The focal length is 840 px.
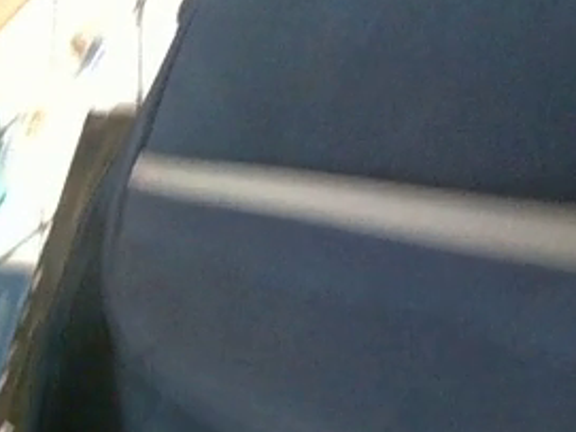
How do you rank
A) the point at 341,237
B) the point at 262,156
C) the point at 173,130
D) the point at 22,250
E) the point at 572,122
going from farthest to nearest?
the point at 22,250, the point at 173,130, the point at 262,156, the point at 341,237, the point at 572,122

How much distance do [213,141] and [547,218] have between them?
124 mm

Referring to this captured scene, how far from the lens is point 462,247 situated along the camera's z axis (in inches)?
7.56

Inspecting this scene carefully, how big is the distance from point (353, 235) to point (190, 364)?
0.068 m

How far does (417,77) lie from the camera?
0.215 m

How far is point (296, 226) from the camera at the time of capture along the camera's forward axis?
0.232 metres

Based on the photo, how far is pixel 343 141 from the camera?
229 mm

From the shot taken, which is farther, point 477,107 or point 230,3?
point 230,3

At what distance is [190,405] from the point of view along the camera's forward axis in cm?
25.0

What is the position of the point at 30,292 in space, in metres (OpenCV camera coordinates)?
(-0.135, 0.040, 0.477)

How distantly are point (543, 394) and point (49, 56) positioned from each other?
0.472 metres

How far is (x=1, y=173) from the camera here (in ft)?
1.858

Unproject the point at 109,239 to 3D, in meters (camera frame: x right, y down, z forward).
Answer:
(-0.060, 0.008, 0.299)

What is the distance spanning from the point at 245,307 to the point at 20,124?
0.380m

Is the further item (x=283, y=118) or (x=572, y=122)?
(x=283, y=118)

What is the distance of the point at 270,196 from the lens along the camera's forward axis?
0.798ft

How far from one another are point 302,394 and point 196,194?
80mm

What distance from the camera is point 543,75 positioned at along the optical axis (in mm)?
188

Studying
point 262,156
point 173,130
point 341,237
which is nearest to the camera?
point 341,237

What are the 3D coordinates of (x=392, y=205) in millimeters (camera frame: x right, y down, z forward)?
(26, -3, 210)

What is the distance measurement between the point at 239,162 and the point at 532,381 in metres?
0.120

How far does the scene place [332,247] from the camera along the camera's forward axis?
8.68 inches

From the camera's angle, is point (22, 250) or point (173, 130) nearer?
point (173, 130)
